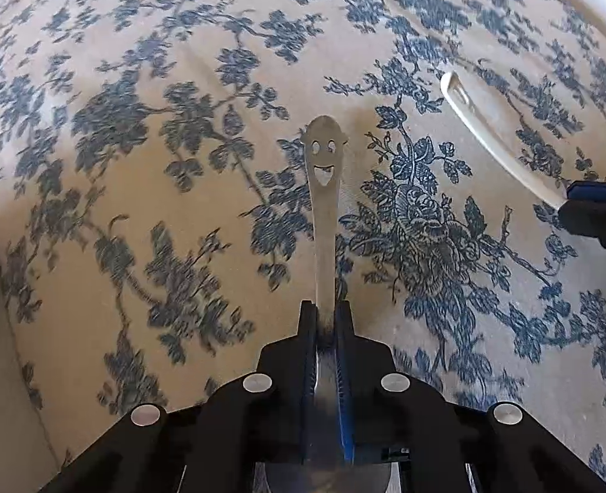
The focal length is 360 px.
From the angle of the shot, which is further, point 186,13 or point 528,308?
point 186,13

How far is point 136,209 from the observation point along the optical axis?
154mm

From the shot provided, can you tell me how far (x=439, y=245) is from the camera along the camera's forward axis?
0.483 ft

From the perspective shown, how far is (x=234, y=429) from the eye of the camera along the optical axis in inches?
2.64

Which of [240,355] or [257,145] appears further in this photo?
[257,145]

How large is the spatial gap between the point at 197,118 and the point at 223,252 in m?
0.075

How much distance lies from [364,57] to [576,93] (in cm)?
15.7

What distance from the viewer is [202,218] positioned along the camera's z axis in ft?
0.498

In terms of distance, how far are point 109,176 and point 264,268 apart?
0.303ft

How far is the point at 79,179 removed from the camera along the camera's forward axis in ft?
0.525

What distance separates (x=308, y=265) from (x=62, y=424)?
0.435 ft

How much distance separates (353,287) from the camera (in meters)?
0.142

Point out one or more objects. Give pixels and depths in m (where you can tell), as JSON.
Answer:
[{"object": "smiling-face handle", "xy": [325, 187]}, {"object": "blue-flowered tablecloth", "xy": [186, 69], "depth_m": 0.185}]

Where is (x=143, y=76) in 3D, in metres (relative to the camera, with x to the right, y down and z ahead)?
(-0.097, -0.099, 0.184)

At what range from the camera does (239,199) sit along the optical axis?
0.155 m

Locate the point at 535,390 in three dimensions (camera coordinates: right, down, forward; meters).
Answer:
(0.098, 0.064, 0.123)

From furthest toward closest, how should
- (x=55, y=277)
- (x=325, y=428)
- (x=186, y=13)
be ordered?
(x=186, y=13)
(x=55, y=277)
(x=325, y=428)

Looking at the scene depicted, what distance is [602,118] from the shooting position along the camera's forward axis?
17.7 centimetres
